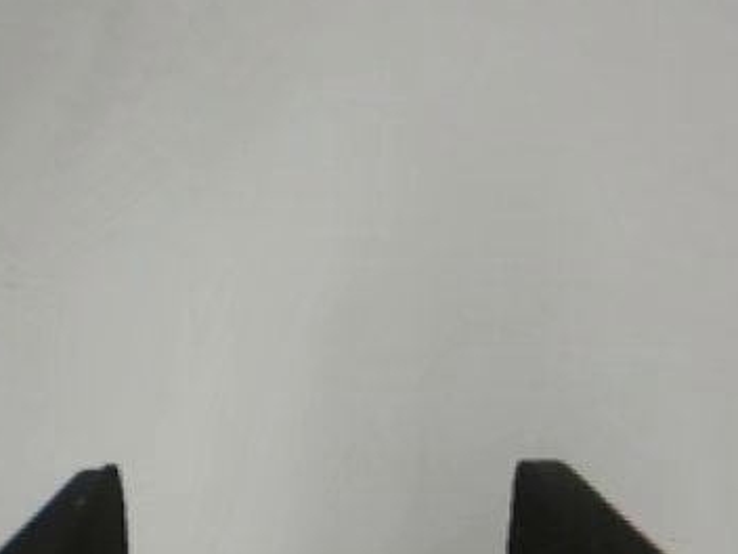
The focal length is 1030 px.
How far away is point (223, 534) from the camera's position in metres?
0.34

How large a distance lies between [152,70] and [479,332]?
0.662 feet

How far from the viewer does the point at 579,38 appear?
50.3cm

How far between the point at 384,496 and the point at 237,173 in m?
0.16

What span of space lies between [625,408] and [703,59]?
0.653ft

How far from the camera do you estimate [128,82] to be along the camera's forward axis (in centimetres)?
47.3

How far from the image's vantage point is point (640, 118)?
1.548ft

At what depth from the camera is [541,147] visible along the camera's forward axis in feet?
1.51

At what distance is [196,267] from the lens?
0.41 m

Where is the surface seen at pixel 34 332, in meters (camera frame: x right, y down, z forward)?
(-0.128, 0.021, 0.389)

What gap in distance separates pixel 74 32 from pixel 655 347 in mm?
303

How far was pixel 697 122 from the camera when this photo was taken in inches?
18.55

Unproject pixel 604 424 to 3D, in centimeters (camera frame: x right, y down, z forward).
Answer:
(8.5, 5.4, 37.6)

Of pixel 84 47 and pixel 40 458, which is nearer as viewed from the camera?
pixel 40 458

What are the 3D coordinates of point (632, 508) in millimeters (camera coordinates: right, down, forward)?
(90, 80, 356)

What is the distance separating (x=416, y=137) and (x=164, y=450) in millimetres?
183

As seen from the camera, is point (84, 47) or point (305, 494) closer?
point (305, 494)

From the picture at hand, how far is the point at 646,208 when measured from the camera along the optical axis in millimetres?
439

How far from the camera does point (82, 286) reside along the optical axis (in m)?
0.40

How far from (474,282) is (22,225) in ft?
0.61
